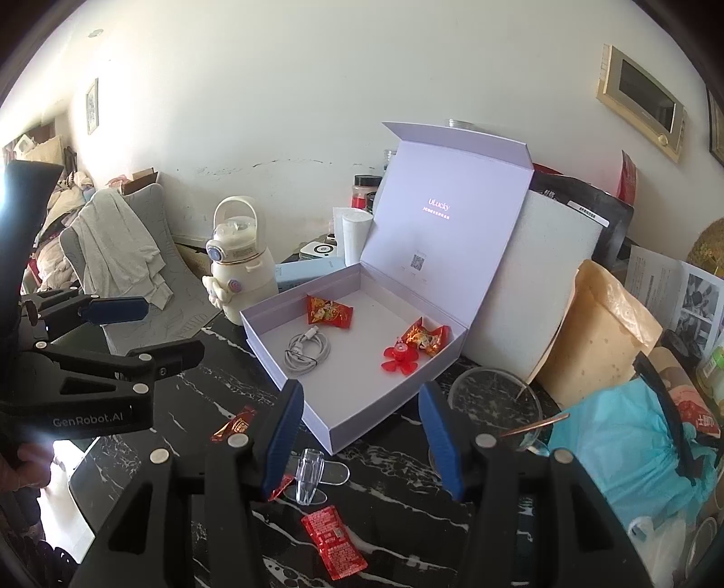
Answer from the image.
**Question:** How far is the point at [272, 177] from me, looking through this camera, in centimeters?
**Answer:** 66.0

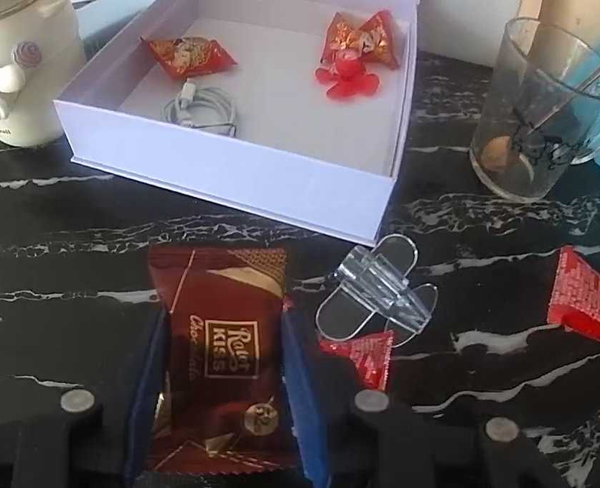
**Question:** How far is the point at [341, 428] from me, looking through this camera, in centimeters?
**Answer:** 7.4

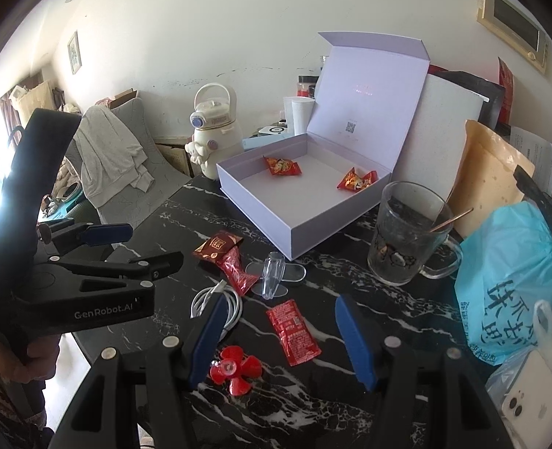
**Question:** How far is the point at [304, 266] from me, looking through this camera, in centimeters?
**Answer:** 28.9

